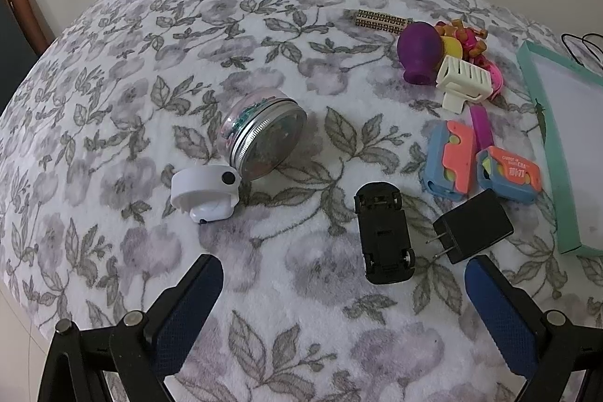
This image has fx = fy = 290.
Query: False or true: from the camera, it is false that the white round gadget is left of the gold strip?
Result: false
Query: Does hugging the right side of the frame give less or more clearance from the cream hair clip than hugging the left side?
Result: less
Query: Starting at the gold strip in the picture, which direction, left or right, leads horizontally to the white round gadget?
Result: left
Query: Suppose a depth-based mist overlay is applied to the picture. Which of the gold strip or the white round gadget would be hidden less by the mist?
Result: the white round gadget
